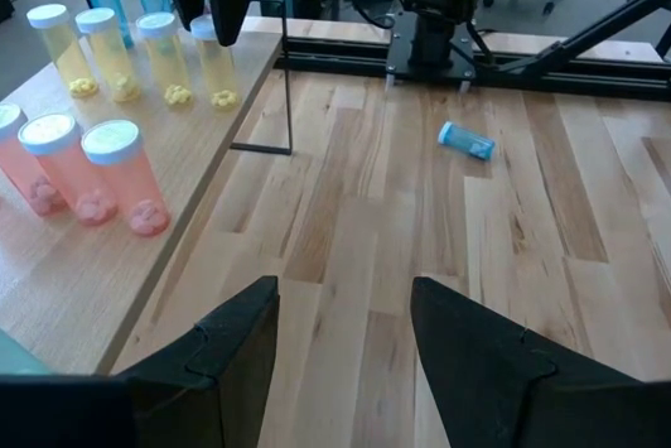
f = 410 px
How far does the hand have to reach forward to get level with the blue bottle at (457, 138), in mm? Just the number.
400
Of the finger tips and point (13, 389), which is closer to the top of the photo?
The finger tips
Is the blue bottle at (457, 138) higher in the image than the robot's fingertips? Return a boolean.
True
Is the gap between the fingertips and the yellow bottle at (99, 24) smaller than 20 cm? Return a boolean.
False
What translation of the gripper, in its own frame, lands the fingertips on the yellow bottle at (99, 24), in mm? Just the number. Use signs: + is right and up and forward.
[-161, 90, 213]
